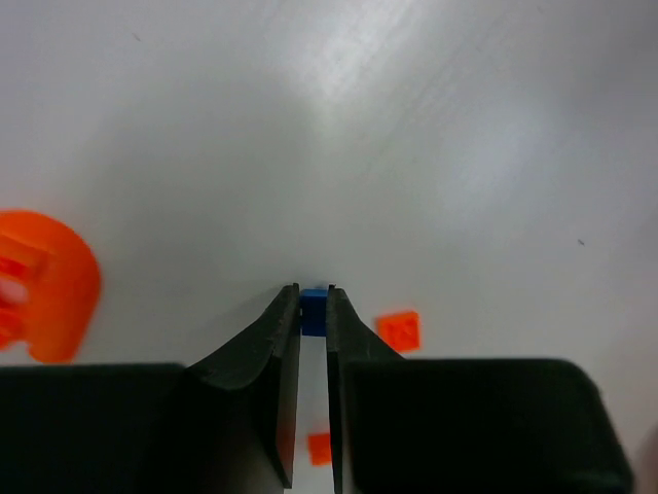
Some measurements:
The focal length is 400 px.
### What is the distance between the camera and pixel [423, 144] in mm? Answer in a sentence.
Seen from the camera, pixel [423, 144] lies at a depth of 145 millimetres.

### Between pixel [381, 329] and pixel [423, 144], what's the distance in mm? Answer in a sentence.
The distance of pixel [381, 329] from pixel [423, 144] is about 73 millimetres.

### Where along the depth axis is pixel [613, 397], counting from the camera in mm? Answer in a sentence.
Measured from the camera, pixel [613, 397] is 193 millimetres away.

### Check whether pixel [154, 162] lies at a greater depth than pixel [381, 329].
No

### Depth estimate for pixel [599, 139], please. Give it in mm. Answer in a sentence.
The z-distance from the camera to pixel [599, 139] is 154 millimetres.

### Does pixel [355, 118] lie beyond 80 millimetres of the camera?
Yes

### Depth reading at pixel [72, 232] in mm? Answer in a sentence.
Pixel [72, 232] has a depth from the camera of 134 millimetres.

